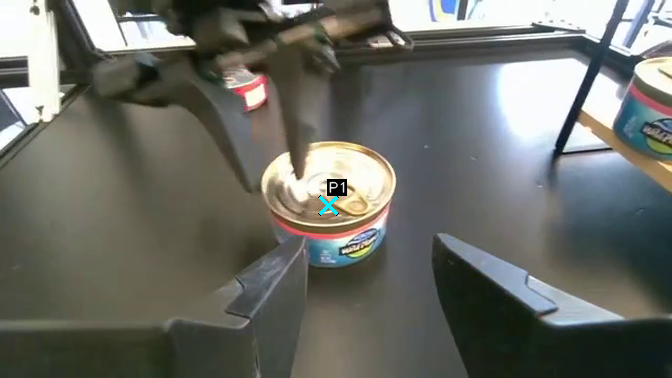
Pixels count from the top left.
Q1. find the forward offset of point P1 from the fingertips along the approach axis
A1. roughly 8.7 centimetres

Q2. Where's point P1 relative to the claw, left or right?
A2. left

